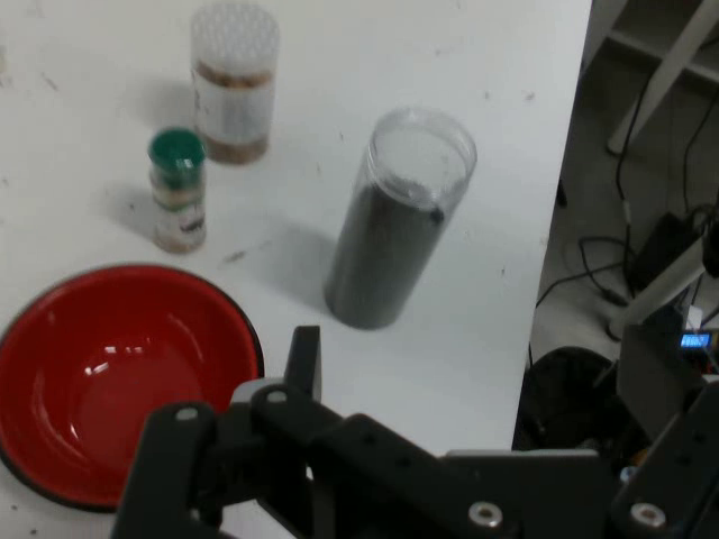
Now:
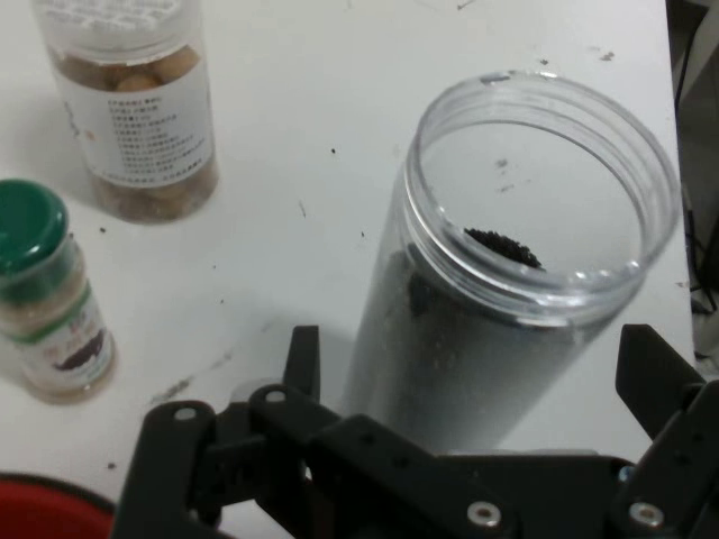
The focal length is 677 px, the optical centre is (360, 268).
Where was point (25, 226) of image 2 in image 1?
[187, 151]
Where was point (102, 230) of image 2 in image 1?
hidden
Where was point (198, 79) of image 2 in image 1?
[269, 88]
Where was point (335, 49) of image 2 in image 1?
[350, 72]
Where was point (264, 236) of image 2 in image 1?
[293, 181]
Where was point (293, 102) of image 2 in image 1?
[319, 103]
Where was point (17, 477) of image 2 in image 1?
[169, 269]
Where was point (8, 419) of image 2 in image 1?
[145, 258]
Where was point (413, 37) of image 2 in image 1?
[403, 70]
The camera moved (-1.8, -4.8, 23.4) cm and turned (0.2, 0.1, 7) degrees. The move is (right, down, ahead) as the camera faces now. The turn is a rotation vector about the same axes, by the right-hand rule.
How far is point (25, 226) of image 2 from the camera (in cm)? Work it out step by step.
In image 1: (187, 151)
Lens distortion: small
Corrected for the turn = (187, 151) rotated by (-0.2, -0.1, -7) degrees = (173, 175)
Parallax in x = 173 - 25 = 148 px
Pixels from centre = 173 - 360 = -187 px
Depth = (focal length * move right - pixels from centre * move ahead) / parallax = (677 * (-1.8) - (-187) * 23.4) / 148 = (-1218.6 - (-4375.8)) / 148 = 3157.2 / 148 = 21.3 cm
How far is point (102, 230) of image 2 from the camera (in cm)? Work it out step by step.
In image 1: hidden, so can't triangulate
Depth by eye ≈ 33.9 cm
